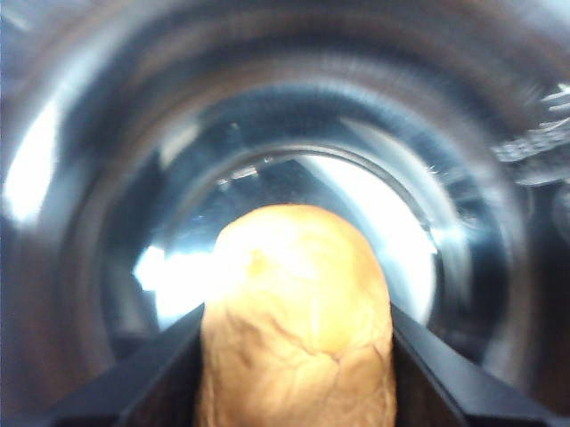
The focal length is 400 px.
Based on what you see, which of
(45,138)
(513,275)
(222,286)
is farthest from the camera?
(513,275)

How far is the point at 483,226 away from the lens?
147mm

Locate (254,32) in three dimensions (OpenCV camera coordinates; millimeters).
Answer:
(-11, -50, 113)

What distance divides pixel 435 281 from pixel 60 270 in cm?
14.1

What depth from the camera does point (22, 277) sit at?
0.126 meters

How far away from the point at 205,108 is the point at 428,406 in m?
0.105

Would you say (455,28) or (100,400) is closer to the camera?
(100,400)

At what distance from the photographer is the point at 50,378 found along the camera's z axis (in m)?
0.135

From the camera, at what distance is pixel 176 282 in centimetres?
16.0

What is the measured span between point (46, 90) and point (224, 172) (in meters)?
0.066

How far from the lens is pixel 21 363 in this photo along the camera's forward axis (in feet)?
0.418

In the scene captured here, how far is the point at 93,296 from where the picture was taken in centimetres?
14.9

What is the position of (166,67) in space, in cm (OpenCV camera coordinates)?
(-4.2, -4.8, 13.5)

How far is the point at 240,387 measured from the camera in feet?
0.271

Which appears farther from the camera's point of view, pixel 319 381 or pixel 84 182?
pixel 84 182

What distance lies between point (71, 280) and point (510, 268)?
15.4cm

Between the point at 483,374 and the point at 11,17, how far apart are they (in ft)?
0.435

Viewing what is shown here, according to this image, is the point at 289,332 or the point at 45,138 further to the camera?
the point at 45,138

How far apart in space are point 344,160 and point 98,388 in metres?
0.107

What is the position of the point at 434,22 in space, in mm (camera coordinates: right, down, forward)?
(35, -47, 101)

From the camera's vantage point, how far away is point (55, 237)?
0.134m

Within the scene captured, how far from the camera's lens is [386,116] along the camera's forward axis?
13.3 centimetres

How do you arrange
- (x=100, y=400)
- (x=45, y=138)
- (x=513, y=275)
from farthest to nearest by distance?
1. (x=513, y=275)
2. (x=45, y=138)
3. (x=100, y=400)
